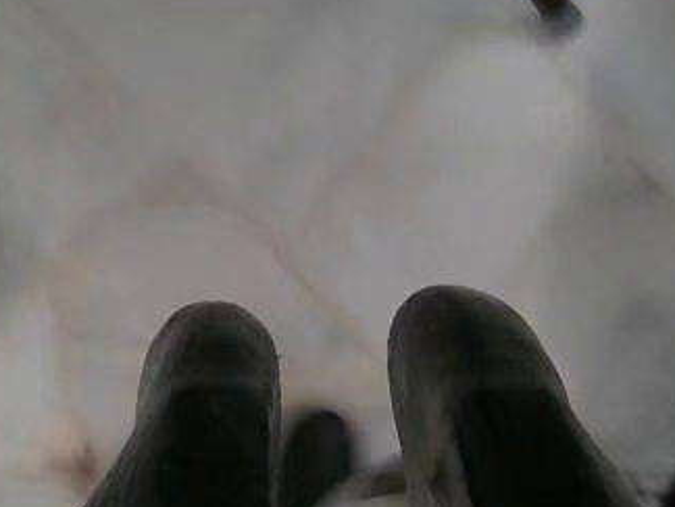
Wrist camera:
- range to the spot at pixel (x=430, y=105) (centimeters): 65.6
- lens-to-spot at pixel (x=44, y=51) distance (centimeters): 62.2
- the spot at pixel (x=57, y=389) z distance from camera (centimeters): 60.9
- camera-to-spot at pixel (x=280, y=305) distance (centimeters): 63.3
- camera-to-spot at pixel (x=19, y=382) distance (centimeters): 60.6
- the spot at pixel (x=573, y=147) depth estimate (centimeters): 67.0
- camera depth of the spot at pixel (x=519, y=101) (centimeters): 66.6
